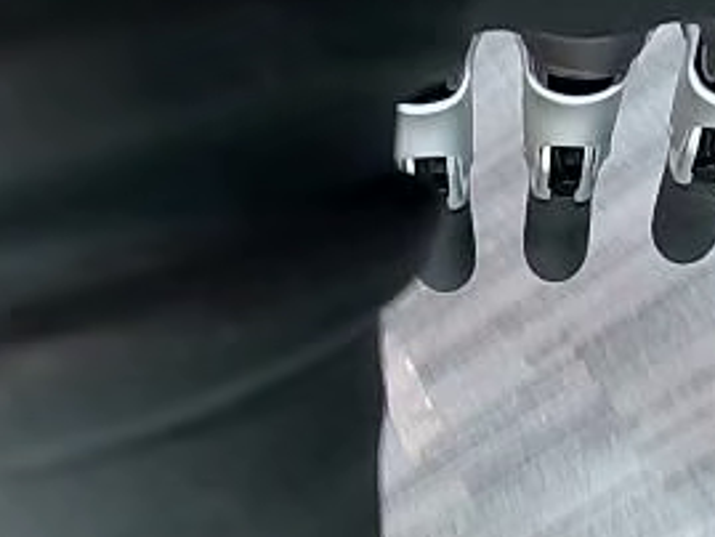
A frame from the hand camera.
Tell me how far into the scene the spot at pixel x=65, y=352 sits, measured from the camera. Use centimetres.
5.3 centimetres.

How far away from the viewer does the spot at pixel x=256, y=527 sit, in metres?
0.061 metres.

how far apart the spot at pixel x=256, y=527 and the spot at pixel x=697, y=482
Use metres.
0.540 metres.

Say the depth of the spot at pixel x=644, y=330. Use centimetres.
57.5 centimetres.

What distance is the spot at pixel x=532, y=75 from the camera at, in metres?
0.143 metres.

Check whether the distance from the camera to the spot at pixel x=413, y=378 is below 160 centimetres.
Yep.

